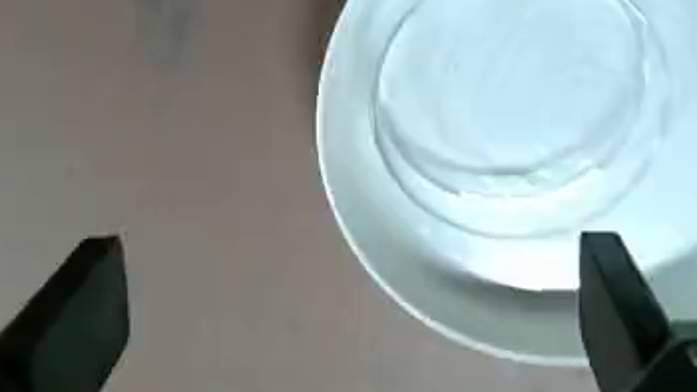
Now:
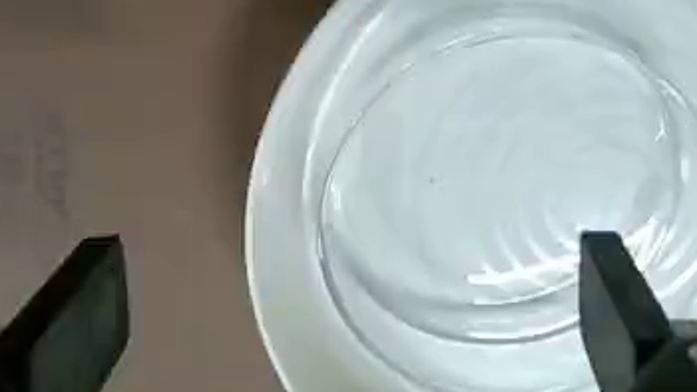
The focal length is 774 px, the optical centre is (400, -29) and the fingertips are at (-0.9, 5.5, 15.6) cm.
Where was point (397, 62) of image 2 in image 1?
out of view
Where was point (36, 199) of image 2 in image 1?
[168, 33]
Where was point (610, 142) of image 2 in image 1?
[594, 62]
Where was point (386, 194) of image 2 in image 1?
[421, 74]
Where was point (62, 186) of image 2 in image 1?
[188, 24]
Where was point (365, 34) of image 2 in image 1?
out of view
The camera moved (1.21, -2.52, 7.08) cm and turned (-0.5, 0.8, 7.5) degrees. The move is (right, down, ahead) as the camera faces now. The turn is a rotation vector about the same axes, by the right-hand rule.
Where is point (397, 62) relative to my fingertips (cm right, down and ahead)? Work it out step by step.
Match in image 1: out of view, so can't triangulate
Depth by eye ≈ 19.0 cm
Right of the camera = (x − centre x) × depth ÷ focal length = (397 − 400) × 19.0 ÷ 774 = -0.1 cm
Down from the camera = (y − centre y) × depth ÷ focal length = (62 − (-29)) × 19.0 ÷ 774 = 2.2 cm
Offset = (right, down, depth) − fingertips = (-0.1, 2.2, 19.0) − (-0.9, 5.5, 15.6) = (0.8, -3.3, 3.4) cm
Would the fingertips close on that exact spot? no
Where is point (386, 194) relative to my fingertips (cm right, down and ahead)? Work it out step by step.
Match in image 1: (421, 74)
Lens distortion: small
Corrected for the turn = (421, 74) rotated by (0.5, -0.8, -7.5) degrees = (423, 64)
Disparity in y = 64 − 194 = -130 px
Pixels from centre = 64 − (-29) = 93 px
Depth = (focal length × move down − pixels from centre × move ahead) ÷ disparity = (774 × (-2.52) − 93 × 7.08) ÷ (-130) = (-1950.48 − 658.44) ÷ (-130) = -2608.92 ÷ (-130) = 20.1 cm
Right of the camera = (x − centre x) × depth ÷ focal length = (386 − 400) × 20.1 ÷ 774 = -0.4 cm
Down from the camera = (y − centre y) × depth ÷ focal length = (194 − (-29)) × 20.1 ÷ 774 = 5.8 cm
Offset = (right, down, depth) − fingertips = (-0.4, 5.8, 20.1) − (-0.9, 5.5, 15.6) = (0.5, 0.3, 4.5) cm
Would the fingertips close on that exact spot? no
